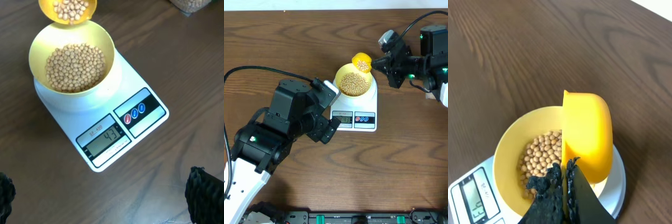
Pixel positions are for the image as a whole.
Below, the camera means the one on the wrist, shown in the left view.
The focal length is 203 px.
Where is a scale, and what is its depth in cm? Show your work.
Position in the image: (139, 78)
Edges: (63, 130), (135, 71)
Span in pixels = √((135 − 63)² + (130 − 71)²) = 93 px
Physical span ≈ 15.1 cm
Distance = focal length × physical span / span in pixels = 203 × 15.1 / 93 = 33.0 cm
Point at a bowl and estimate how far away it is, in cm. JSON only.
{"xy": [108, 48], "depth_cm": 29.2}
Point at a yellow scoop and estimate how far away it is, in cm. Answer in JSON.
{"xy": [67, 9], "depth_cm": 23.9}
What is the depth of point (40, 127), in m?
0.333
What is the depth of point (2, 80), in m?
0.360
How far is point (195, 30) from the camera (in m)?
0.385
